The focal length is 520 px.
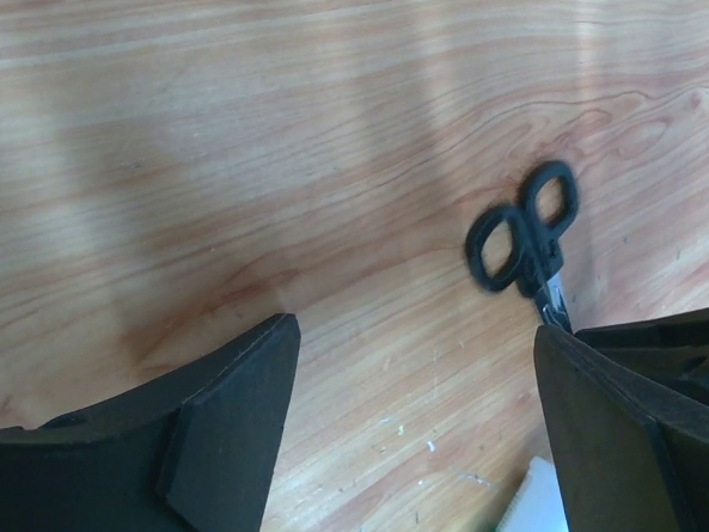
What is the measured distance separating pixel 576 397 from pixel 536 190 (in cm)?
11.3

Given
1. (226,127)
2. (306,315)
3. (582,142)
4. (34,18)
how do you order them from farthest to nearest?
(582,142), (306,315), (226,127), (34,18)

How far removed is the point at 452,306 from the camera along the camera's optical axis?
0.192 m

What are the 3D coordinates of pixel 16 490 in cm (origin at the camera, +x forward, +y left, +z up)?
(5.5, 3.3, -2.2)

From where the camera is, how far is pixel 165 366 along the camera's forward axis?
140 millimetres

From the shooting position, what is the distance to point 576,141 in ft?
0.682

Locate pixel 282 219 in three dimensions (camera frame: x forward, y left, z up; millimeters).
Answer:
(147, 19, 13)

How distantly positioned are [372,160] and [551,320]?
0.124m

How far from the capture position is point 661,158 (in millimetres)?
249

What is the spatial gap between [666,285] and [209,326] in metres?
0.266

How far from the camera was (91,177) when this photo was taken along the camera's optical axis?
0.120 meters

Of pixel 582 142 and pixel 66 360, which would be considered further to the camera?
pixel 582 142

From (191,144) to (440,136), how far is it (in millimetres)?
79

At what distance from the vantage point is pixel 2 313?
0.118 m

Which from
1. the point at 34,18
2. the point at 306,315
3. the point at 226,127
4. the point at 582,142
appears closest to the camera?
the point at 34,18

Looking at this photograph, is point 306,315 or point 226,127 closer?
point 226,127

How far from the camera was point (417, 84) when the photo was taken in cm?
15.9

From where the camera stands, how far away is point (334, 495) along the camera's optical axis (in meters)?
0.184

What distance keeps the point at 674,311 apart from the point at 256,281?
27.6 centimetres

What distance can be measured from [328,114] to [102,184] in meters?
0.060

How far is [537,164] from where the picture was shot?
198mm

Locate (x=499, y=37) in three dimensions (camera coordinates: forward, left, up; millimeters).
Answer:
(172, -50, 79)

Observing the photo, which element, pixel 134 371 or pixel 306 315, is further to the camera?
pixel 306 315
